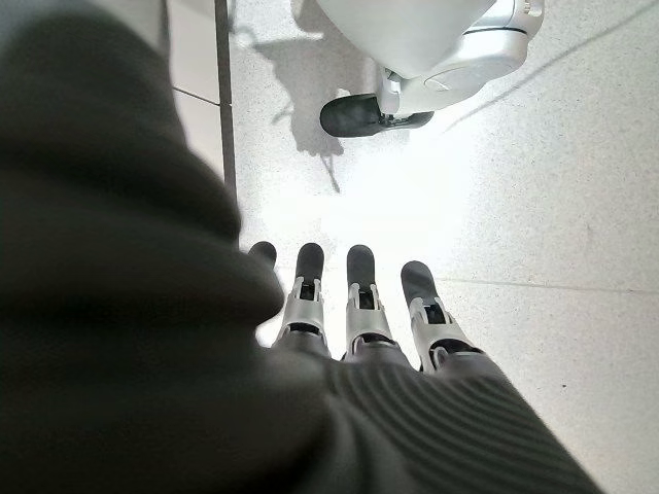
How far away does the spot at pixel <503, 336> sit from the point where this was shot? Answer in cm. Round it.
Around 56 centimeters

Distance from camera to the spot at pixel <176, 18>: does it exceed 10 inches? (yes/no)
Yes

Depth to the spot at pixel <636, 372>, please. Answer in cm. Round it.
Around 52 centimeters

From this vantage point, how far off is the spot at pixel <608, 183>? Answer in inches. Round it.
Around 19 inches

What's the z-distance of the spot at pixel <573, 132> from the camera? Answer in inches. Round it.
Around 18 inches

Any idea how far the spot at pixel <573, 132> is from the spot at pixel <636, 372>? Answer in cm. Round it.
Around 44 centimeters

